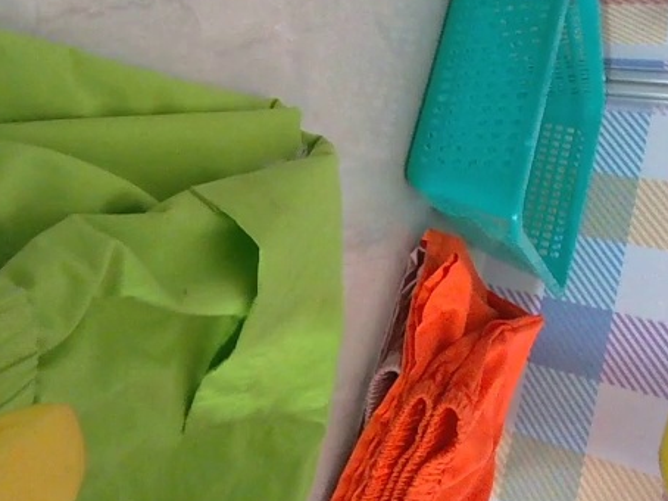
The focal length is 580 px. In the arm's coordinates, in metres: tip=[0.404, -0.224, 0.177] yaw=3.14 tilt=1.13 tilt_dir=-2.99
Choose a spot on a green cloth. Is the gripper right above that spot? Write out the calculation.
Green cloth: at (121, 229)
Spot straight below the gripper: (1, 319)
Gap right in the picture ≈ 0.045 m
Gap up in the picture ≈ 0.006 m
Picture right, in the arm's axes = (cos(yaw), sin(yaw)) = (cos(3.14), sin(3.14)) = (-1.000, 0.002)
Picture up, in the arm's axes = (-sin(yaw), cos(yaw)) = (-0.002, -1.000)
Move = gap right * picture right + gap up * picture up = 0.045 * (-1.000, 0.002) + 0.006 * (-0.002, -1.000) = (-0.045, -0.006) m
Goal = tip + move = (0.404, -0.224) + (-0.045, -0.006) = (0.359, -0.230) m
Distance to move = sqrt((-0.045)^2 + (-0.006)^2) = 0.045 m
Lined up (within 0.02 m)? 0.045 >= 0.02, so no
